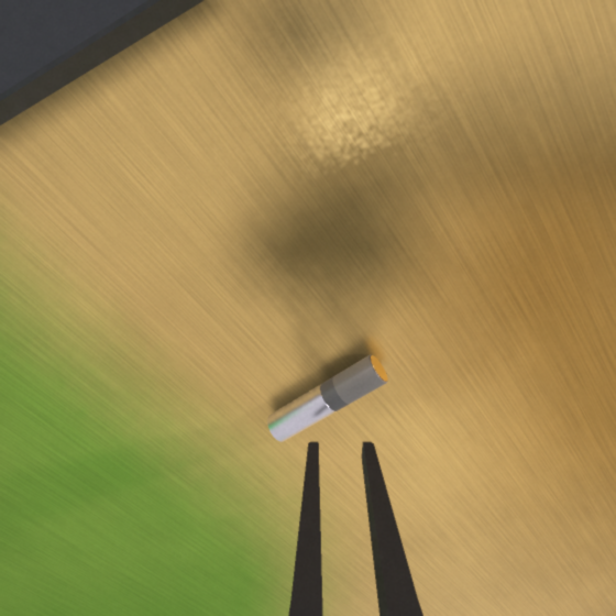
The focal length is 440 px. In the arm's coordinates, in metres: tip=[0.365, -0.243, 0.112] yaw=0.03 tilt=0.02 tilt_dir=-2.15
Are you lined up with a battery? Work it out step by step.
Battery: at (327, 398)
Going straight down, the gripper lands at: (337, 405)
Gap right in the picture ≈ -0.005 m
Gap up in the picture ≈ 0.012 m
Picture right, in the arm's axes = (cos(yaw), sin(yaw)) = (cos(0.03), sin(0.03)) = (1.000, 0.030)
Picture up, in the arm's axes = (-sin(yaw), cos(yaw)) = (-0.030, 1.000)
Move = gap right * picture right + gap up * picture up = -0.005 * (1.000, 0.030) + 0.012 * (-0.030, 1.000) = (-0.005, 0.012) m
New position = tip + move = (0.365, -0.243) + (-0.005, 0.012) = (0.360, -0.231) m
Distance to move = sqrt((-0.005)^2 + 0.012^2) = 0.013 m
Lined up (within 0.02 m)? 0.013 < 0.02, so yes
